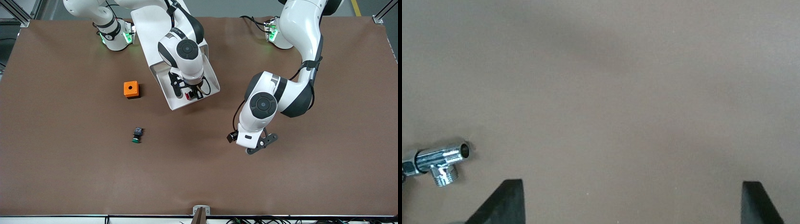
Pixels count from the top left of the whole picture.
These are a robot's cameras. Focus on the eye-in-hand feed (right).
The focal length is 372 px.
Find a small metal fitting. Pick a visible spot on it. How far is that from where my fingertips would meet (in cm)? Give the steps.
Where the fingertips would meet: pixel (632, 201), depth ≈ 16.4 cm
Small metal fitting: pixel (438, 161), depth ≈ 35.3 cm
Forward = object depth − fingertip depth = 35.3 − 16.4 = 18.9 cm
Right of the fingertips ≈ -19.9 cm
Down from the fingertips ≈ 3.4 cm
Total distance = √(forward² + right² + down²) = √(18.9² + (-19.9)² + 3.4²) = 27.7 cm
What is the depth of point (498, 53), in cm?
35.1
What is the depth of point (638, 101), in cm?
35.2
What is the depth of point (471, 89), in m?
0.358
